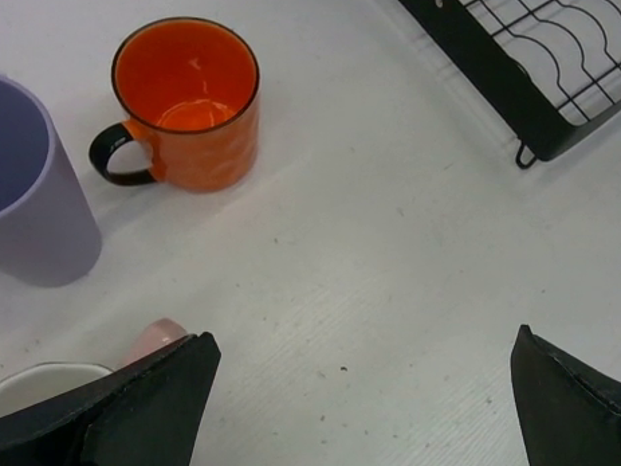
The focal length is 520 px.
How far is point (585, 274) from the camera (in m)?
0.436
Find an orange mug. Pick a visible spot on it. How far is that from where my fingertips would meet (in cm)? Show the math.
Where the fingertips would meet: pixel (356, 371), depth ~ 14.8 cm
Orange mug: pixel (184, 71), depth ~ 36.3 cm
Forward = object depth - fingertip depth = 36.3 - 14.8 = 21.5 cm
Right of the fingertips ~ -13.3 cm
Down from the fingertips ~ -17.3 cm
Total distance = sqrt(forward**2 + right**2 + down**2) = sqrt(21.5**2 + (-13.3)**2 + (-17.3)**2) = 30.6 cm
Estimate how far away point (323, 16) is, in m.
0.459
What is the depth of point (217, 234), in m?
0.381
